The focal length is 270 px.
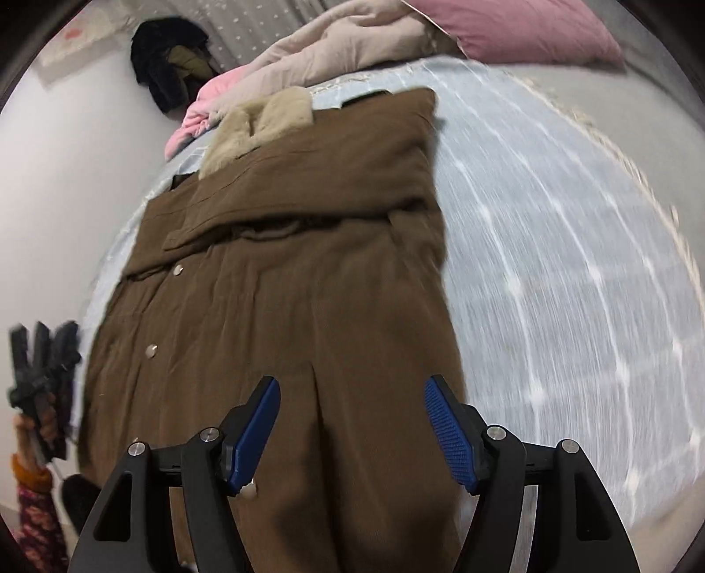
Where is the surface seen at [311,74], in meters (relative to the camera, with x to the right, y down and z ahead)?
(-0.123, -0.664, 0.568)

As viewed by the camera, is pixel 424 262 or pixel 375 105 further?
pixel 375 105

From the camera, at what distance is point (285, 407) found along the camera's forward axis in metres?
0.17

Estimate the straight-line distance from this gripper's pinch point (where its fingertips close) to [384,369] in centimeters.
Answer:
4.5

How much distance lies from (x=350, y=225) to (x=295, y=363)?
121mm

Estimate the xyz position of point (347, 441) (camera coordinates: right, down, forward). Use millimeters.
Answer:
(-4, 84, 155)

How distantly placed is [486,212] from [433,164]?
0.09m

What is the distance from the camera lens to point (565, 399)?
0.424ft

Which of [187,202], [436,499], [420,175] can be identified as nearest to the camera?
[436,499]

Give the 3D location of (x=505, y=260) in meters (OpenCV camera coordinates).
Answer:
(0.117, -0.035, 0.187)

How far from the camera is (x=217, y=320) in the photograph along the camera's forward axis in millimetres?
229

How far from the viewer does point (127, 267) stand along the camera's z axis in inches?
15.32

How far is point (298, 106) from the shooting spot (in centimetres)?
36.3

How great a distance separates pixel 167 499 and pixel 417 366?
15.1cm

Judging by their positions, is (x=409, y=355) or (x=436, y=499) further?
(x=409, y=355)

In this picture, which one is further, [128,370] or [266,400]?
[128,370]

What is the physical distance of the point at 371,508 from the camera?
0.425ft

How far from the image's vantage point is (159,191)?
0.57 metres

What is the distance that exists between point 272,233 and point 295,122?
0.24 metres

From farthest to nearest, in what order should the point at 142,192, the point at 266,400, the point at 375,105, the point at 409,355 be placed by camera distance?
the point at 142,192
the point at 375,105
the point at 409,355
the point at 266,400

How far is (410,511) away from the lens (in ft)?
0.40

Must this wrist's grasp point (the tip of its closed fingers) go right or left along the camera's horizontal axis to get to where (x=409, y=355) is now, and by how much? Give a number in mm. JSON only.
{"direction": "right", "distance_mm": 34}

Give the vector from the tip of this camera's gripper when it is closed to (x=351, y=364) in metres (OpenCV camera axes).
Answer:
(-0.003, 0.002, 0.048)

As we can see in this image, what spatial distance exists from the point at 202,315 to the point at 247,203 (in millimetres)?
130

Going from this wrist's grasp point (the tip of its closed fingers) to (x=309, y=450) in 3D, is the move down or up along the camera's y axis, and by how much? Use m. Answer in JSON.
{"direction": "down", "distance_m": 0.055}

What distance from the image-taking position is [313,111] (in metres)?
0.37

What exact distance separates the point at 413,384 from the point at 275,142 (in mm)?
366
